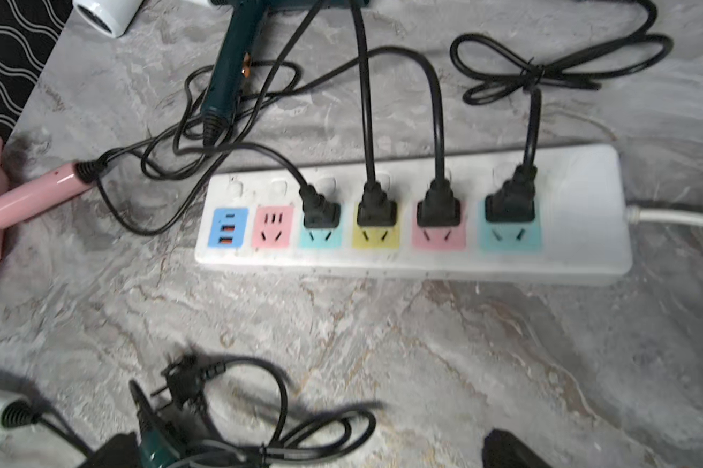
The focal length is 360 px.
What does the black plug located at (439, 206) measure across? Reply in plain English. Answer: The estimated width of the black plug located at (439, 206) is 0.028 m.
Which of the black plug located at (439, 206) or the white power strip located at (254, 237) is the shorter distance from the camera? Reply in plain English. Answer: Of the two, the black plug located at (439, 206) and the white power strip located at (254, 237), the one nearest the camera is the black plug.
How far off is the white power strip located at (254, 237) from the black plug located at (439, 206)? Reply in plain English. Answer: Measured in 3D, the distance from the black plug located at (439, 206) to the white power strip located at (254, 237) is 0.144 m.
